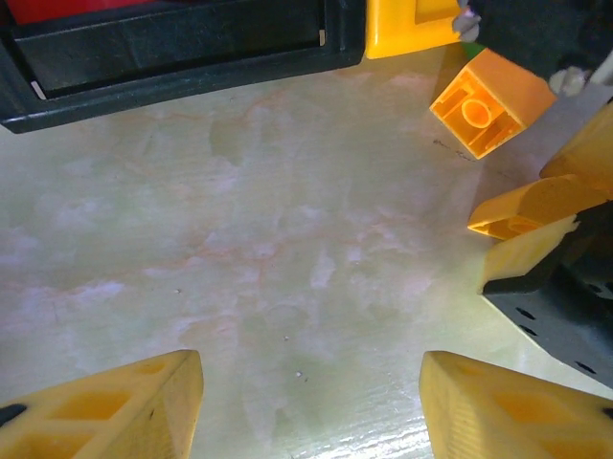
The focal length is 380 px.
depth at the spot at pixel (267, 348) (cm): 14.1
depth at the spot at pixel (261, 35) (cm): 12.0
depth at the spot at pixel (285, 17) (cm): 11.9
depth at the spot at pixel (281, 360) (cm): 14.0
depth at the spot at pixel (352, 300) (cm): 14.7
depth at the spot at pixel (363, 406) (cm): 14.1
estimated depth of the spot at pixel (525, 51) (cm): 7.2
